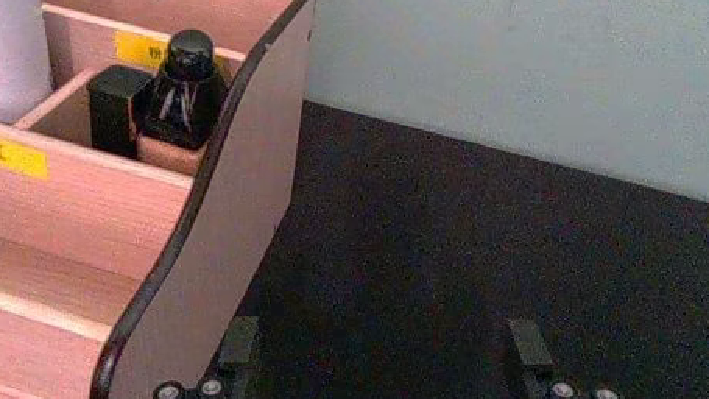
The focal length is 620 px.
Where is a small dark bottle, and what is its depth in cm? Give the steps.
Pixel: (190, 88)
Edges: (169, 142), (208, 38)
Apparent span = sqrt((208 - 169)**2 + (142 - 38)**2) = 111 px
Physical span ~ 4.2 cm
Depth = focal length * physical span / apparent span = 620 * 4.2 / 111 = 23.5 cm
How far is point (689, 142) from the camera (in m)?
0.427
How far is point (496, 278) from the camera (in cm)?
35.1
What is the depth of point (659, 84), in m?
0.409
